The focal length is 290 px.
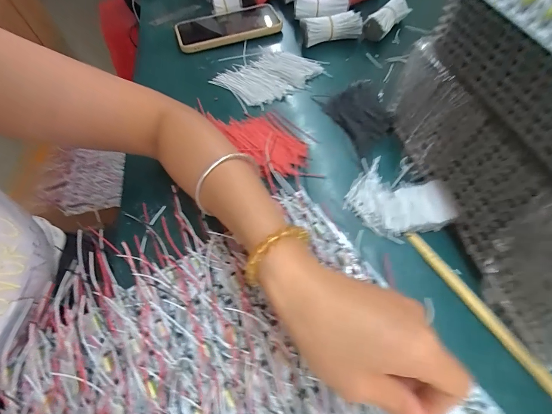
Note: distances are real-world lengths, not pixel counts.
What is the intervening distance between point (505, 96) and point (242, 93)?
0.948 feet

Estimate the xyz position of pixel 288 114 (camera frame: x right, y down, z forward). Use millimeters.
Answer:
(16, -119, 368)

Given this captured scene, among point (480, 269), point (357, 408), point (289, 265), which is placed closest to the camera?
point (289, 265)

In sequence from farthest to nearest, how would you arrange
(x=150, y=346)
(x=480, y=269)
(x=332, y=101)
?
(x=332, y=101)
(x=480, y=269)
(x=150, y=346)

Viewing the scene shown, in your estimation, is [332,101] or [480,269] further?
[332,101]

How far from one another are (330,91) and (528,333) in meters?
0.326

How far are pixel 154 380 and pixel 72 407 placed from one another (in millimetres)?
59

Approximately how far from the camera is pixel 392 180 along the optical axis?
0.297 metres

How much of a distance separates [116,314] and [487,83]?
372mm

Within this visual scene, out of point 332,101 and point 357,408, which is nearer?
point 357,408

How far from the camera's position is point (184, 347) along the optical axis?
8.70 inches

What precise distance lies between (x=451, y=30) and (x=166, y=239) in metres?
0.345

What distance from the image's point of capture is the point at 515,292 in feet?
0.750

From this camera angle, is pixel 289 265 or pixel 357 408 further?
pixel 357 408

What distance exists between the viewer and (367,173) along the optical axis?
31.1cm

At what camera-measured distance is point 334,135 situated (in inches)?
13.56

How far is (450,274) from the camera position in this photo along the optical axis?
248mm

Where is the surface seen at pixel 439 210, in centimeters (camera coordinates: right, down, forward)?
(15.4, 0.4, 27.1)

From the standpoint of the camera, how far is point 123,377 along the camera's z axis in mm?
215

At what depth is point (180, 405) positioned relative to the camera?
0.203 metres

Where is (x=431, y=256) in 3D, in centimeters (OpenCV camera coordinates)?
(14.0, 4.5, 25.7)

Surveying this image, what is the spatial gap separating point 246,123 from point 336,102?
0.119m

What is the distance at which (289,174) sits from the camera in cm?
31.2
